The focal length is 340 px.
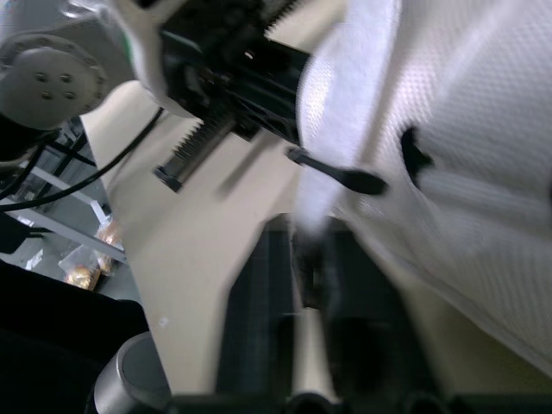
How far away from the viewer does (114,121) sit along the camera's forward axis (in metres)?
0.340

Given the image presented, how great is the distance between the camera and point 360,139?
7.0cm

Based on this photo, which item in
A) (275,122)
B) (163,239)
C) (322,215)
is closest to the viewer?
(322,215)

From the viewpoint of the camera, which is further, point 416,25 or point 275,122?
point 275,122

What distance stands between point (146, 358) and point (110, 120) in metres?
0.239

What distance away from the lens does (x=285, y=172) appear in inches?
6.67

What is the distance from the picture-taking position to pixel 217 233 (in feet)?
0.578

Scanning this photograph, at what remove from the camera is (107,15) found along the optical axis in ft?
0.530

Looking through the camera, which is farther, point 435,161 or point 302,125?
point 302,125

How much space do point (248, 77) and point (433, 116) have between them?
0.084m

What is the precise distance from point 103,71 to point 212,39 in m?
0.101

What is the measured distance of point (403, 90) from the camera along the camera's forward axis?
70 mm

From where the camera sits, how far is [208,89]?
0.472 feet

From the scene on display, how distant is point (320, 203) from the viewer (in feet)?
0.258

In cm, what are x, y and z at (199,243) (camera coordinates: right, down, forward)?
(-4.1, 1.9, 18.0)

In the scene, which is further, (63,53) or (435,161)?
(63,53)

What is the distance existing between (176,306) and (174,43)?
0.120 m

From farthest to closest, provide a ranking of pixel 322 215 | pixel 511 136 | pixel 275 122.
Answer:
pixel 275 122
pixel 322 215
pixel 511 136

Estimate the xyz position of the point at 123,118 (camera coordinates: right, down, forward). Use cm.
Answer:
(-15.0, -8.7, 32.8)

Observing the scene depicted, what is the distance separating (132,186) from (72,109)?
71 mm

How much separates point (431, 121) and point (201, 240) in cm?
14.0

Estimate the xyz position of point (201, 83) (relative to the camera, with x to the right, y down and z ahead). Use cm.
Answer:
(-3.2, -5.2, 14.1)

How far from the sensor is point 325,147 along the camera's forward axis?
7.9cm
